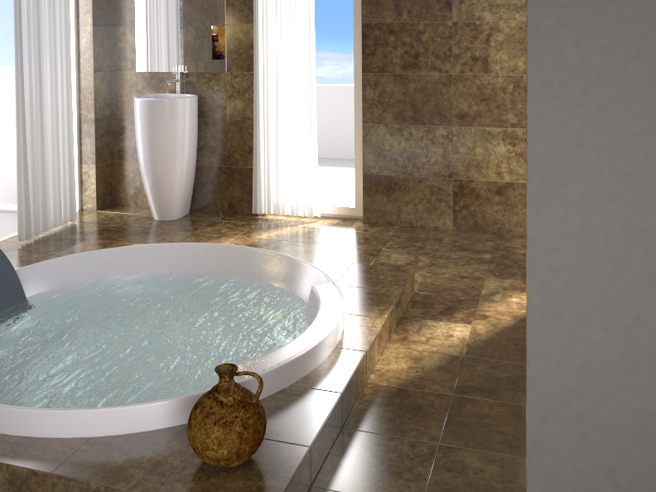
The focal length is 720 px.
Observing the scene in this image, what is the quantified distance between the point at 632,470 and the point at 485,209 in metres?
3.91

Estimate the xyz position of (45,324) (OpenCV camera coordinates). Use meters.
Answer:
(-1.25, 0.33, 3.38)

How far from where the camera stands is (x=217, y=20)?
5.11 m

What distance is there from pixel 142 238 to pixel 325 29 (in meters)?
15.5

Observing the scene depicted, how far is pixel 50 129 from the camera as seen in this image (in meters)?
4.93

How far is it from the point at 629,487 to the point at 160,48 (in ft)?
16.0

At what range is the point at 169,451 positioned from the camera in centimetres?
239

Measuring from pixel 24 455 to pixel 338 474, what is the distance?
0.95 m

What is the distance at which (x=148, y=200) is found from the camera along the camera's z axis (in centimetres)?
532

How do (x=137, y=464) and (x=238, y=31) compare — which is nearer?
(x=137, y=464)

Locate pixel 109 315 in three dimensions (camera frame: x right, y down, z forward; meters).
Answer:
(-1.00, 0.30, 3.47)

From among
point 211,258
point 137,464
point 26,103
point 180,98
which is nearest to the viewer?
point 137,464

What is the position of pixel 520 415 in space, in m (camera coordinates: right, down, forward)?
(0.69, 0.58, 2.80)

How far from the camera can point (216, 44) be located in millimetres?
5168

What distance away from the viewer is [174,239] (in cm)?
490

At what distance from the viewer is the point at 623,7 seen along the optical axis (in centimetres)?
92

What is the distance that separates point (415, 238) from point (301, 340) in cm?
211

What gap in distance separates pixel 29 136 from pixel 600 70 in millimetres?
4489

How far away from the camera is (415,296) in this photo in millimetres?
3896

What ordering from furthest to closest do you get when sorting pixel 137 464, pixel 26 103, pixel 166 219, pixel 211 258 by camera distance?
1. pixel 166 219
2. pixel 26 103
3. pixel 211 258
4. pixel 137 464

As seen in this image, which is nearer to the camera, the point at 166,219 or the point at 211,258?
the point at 211,258

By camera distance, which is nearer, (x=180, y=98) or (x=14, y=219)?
(x=180, y=98)

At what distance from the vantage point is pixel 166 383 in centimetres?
289
